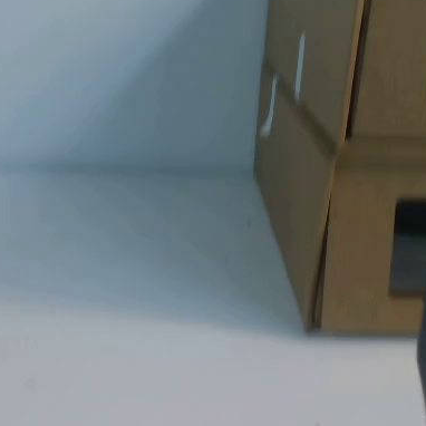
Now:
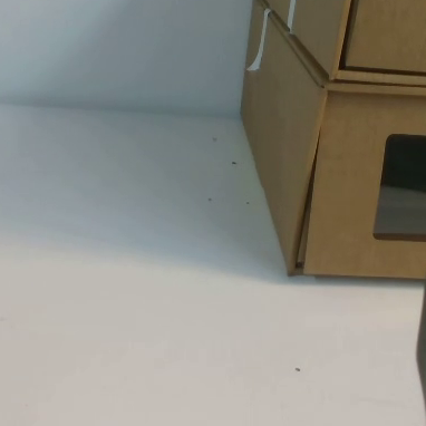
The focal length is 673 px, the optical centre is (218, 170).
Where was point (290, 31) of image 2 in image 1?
[297, 101]
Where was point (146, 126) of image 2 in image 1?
[163, 187]
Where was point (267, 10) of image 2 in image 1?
[274, 78]
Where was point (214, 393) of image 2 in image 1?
out of view
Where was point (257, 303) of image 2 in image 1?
[275, 367]
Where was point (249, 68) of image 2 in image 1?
[260, 131]
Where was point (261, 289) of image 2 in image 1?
[279, 352]
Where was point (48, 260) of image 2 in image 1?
[71, 328]
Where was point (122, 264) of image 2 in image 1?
[142, 330]
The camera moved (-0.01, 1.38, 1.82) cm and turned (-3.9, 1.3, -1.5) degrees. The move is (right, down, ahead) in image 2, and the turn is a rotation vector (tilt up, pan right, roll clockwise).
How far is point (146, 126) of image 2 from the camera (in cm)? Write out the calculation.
In image 1: (163, 187)
Lens distortion: small
With the camera's turn undone = (163, 187) rotated by (3.9, -1.3, 1.5) degrees = (148, 140)
Disparity in y = 140 - 126 = 14 px
Pixels from centre = 140 - 170 = -30 px
Depth = (focal length * move down - pixels from centre * move ahead) / disparity = (673 * 1.38 - (-30) * 1.82) / 14 = (928.74 - (-54.6)) / 14 = 983.34 / 14 = 70.2 cm
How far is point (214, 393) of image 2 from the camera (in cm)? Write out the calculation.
In image 1: out of view, so can't triangulate
Estimated depth: about 36.1 cm
